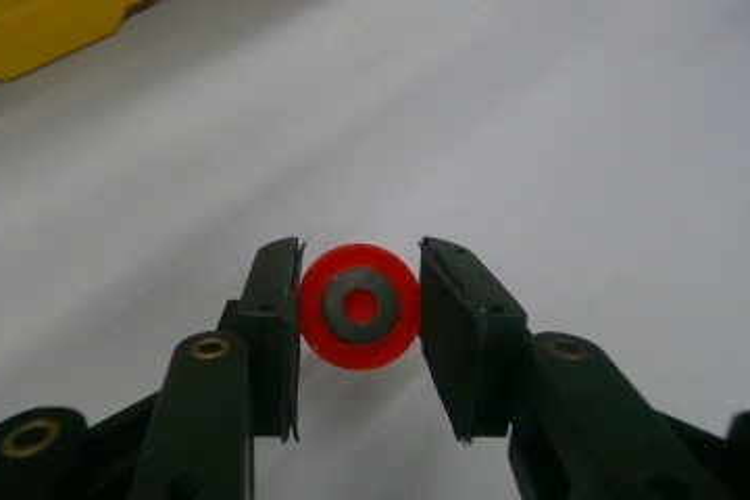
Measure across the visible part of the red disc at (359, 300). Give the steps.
Actual size ≈ 2.5 cm
Edge pixels: (359, 244), (359, 369)
Size in pixels = 369 - 244 = 125 px
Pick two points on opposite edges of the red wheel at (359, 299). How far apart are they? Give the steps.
Actual size ≈ 2.5 cm
Edge pixels: (359, 244), (359, 369)
Size in pixels = 369 - 244 = 125 px
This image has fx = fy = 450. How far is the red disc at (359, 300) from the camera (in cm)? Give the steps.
Depth = focal length * actual size / size in pixels = 450 * 2.5 / 125 = 9.0 cm
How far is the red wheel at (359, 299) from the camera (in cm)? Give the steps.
Depth = focal length * actual size / size in pixels = 450 * 2.5 / 125 = 9.0 cm
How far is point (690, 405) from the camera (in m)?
0.13
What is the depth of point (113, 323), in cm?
13.7
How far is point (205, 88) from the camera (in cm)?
18.3
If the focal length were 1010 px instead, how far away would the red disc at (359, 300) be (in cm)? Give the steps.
Depth = focal length * actual size / size in pixels = 1010 * 2.5 / 125 = 20.2 cm
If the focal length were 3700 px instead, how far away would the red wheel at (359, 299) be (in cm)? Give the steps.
Depth = focal length * actual size / size in pixels = 3700 * 2.5 / 125 = 74.0 cm
